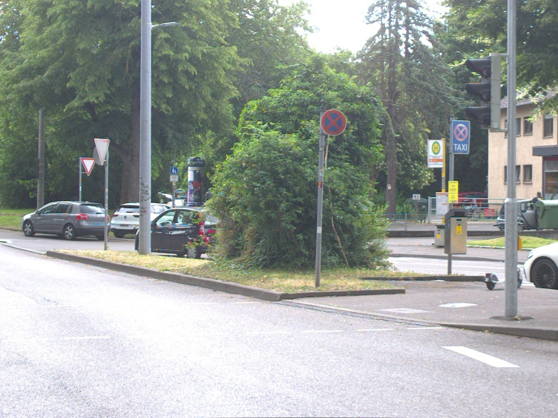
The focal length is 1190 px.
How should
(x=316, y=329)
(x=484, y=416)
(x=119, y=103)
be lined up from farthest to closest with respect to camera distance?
(x=119, y=103) > (x=316, y=329) > (x=484, y=416)

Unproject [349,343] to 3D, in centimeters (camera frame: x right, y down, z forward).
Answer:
(77, 146, 1299)

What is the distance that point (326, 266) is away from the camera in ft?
62.2

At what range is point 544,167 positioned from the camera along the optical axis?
67.2 m

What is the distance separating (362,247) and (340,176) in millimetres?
2160

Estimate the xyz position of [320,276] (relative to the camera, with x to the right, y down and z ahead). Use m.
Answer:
(0.74, 1.21, 21.37)

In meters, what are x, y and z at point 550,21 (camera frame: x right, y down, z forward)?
(4.03, -2.78, 17.70)

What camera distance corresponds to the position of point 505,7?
16.5 metres

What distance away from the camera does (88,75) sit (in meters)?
51.4

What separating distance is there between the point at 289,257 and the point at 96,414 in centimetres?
1421

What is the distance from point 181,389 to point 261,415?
1.31m

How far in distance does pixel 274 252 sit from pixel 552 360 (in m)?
11.3

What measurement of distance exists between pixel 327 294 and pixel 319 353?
21.2ft

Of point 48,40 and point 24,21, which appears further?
point 24,21

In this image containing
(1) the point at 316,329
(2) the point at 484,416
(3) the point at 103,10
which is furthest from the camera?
(3) the point at 103,10

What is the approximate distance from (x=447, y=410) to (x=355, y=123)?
10.7 m

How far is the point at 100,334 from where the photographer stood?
13589mm

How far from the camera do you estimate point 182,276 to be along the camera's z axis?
23.5 meters

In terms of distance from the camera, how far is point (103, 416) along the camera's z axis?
8.39 meters

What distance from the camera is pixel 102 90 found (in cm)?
5094

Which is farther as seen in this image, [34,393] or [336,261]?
[336,261]

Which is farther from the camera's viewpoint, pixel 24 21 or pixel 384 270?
pixel 24 21

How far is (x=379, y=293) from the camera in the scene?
18.8 m
